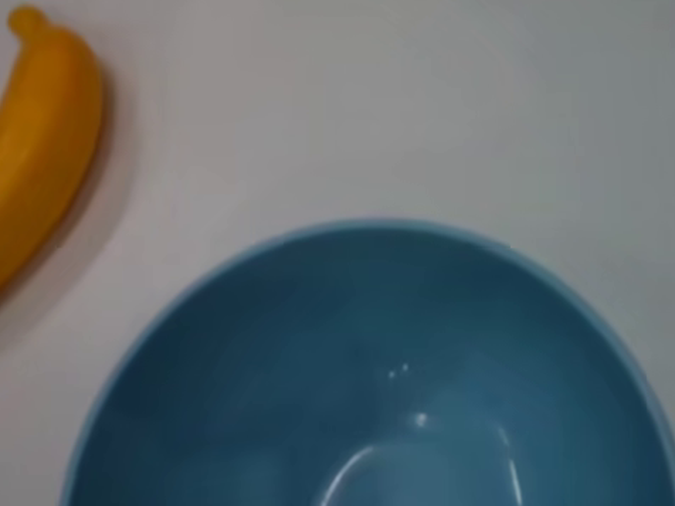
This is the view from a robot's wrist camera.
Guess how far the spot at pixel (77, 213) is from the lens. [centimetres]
Somewhere near 35.5 centimetres.
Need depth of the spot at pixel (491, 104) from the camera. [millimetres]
It's roughly 317 millimetres from the lens.
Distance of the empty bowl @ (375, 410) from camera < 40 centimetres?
yes
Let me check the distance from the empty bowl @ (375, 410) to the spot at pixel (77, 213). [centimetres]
Somewhere around 15.6 centimetres.
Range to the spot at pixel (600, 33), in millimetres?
315 millimetres, roughly.
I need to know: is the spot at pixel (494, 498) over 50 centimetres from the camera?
no
